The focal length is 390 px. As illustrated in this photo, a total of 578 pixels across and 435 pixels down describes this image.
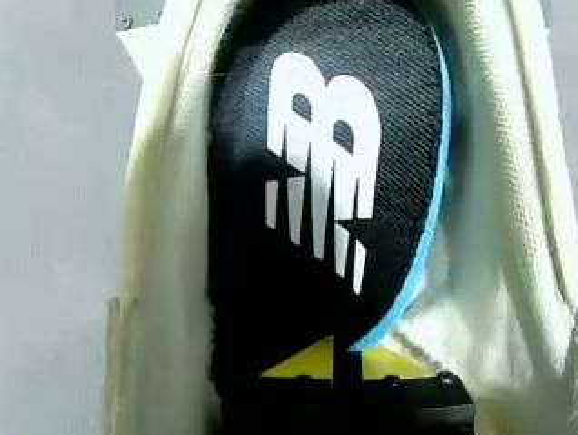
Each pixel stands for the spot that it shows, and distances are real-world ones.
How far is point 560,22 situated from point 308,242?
0.168 metres

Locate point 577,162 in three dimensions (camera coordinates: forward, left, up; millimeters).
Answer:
(135, -127, 24)

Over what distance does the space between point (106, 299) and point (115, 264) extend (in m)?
0.015

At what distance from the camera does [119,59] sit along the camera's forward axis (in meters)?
0.141

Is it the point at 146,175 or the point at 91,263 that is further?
the point at 91,263

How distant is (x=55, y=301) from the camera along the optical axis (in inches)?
5.53

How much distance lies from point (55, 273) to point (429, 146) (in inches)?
5.91

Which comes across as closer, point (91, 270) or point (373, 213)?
point (373, 213)

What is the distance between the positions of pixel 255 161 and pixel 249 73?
2.0 centimetres

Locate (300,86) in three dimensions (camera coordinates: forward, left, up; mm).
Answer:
(81, -2, 28)

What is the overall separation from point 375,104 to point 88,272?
127 mm

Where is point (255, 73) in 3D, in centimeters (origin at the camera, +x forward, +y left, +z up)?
(8.3, 0.8, 3.2)

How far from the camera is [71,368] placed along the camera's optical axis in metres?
0.140

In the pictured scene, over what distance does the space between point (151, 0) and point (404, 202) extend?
0.272 feet

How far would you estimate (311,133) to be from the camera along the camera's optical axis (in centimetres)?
8.2

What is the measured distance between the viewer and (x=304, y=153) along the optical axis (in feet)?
0.271

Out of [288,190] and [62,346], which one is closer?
[288,190]

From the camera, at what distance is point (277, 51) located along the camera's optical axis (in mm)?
82

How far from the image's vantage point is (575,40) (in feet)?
0.444

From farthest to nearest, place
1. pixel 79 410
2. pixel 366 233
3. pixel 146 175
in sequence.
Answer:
pixel 79 410
pixel 366 233
pixel 146 175

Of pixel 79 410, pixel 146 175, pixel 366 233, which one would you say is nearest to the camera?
pixel 146 175

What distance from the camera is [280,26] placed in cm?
8.1

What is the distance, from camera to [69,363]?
140 millimetres
